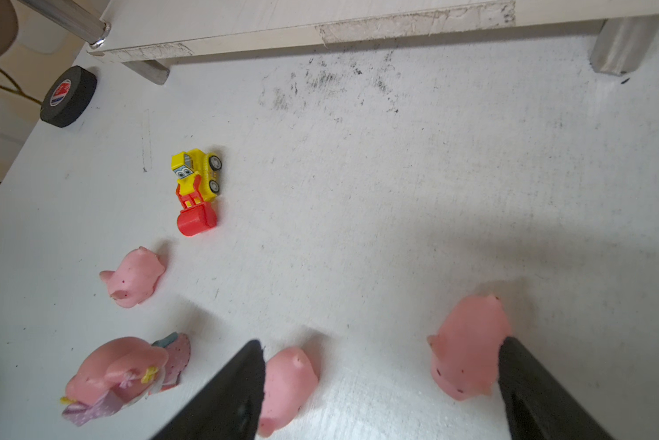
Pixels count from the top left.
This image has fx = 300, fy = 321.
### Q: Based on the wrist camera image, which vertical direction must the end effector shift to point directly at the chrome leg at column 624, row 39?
up

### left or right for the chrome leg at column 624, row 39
right

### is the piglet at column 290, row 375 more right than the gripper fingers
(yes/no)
no

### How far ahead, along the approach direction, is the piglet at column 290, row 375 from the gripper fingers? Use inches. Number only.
1.8

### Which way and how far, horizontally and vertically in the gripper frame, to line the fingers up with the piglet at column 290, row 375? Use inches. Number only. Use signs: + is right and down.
-1.9, 3.0

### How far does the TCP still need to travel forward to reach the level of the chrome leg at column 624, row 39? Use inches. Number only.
4.4

